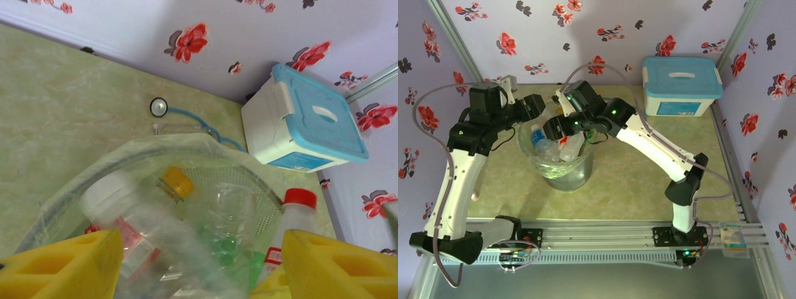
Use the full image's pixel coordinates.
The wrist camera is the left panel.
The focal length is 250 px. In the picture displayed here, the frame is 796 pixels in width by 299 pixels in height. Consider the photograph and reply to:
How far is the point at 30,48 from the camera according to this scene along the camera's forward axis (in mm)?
476

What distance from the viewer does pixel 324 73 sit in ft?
2.391

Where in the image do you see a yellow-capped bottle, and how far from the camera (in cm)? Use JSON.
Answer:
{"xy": [177, 182], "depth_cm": 22.6}

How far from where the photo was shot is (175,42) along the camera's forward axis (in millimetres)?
567

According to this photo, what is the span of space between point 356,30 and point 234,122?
0.376 m

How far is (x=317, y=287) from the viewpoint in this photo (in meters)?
0.067

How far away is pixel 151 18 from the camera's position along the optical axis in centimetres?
50.7

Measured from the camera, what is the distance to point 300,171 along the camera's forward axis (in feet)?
2.537

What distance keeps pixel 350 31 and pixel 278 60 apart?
17.9 centimetres

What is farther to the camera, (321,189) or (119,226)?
(321,189)

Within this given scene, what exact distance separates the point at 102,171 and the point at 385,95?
89.8 centimetres

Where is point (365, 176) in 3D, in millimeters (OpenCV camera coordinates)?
(535, 87, 776)

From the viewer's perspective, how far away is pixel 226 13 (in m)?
0.517

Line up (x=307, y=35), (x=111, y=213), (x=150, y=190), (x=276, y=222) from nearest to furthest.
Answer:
(x=111, y=213) < (x=150, y=190) < (x=276, y=222) < (x=307, y=35)

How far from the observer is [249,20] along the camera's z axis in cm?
54.0

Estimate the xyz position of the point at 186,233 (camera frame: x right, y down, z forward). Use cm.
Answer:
(-1.0, 7.1, 20.7)

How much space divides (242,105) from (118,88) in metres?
0.390

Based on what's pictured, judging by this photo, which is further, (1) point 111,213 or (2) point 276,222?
(2) point 276,222
